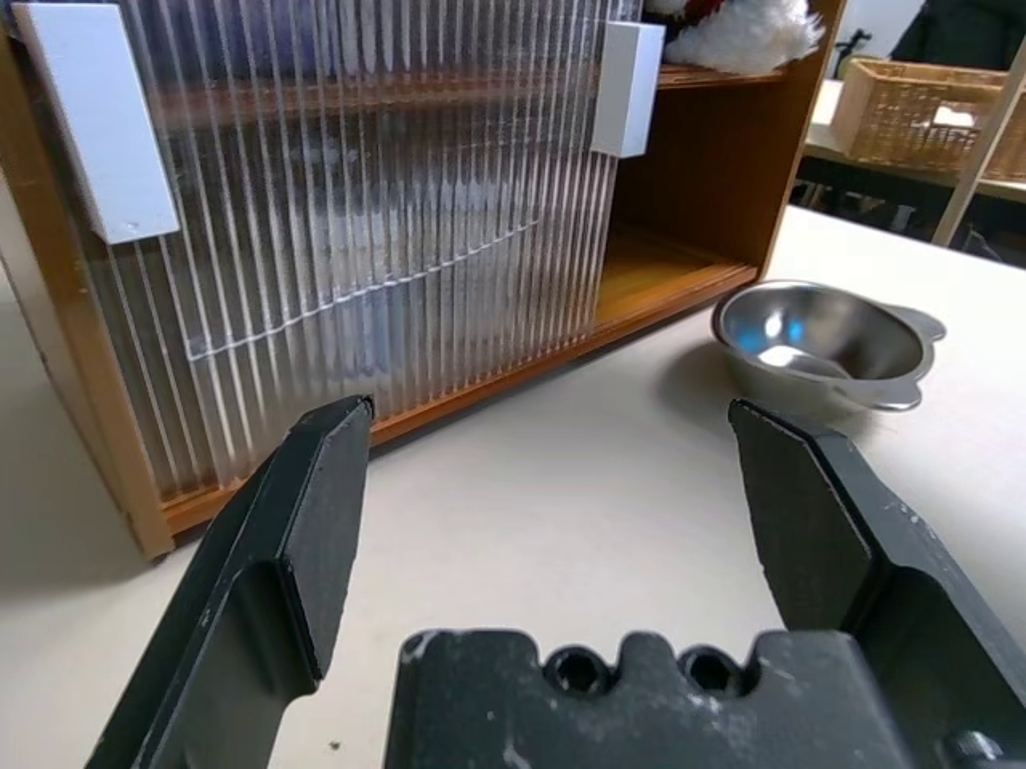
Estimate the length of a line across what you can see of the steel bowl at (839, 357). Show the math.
Real size ≈ 11.1 cm
Opposite edges: (713, 323), (918, 379)
Size in pixels = √((918 − 713)² + (379 − 323)²) = 213 px
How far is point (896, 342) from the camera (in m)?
0.377
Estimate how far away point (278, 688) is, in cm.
7.3
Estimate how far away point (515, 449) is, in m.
0.312
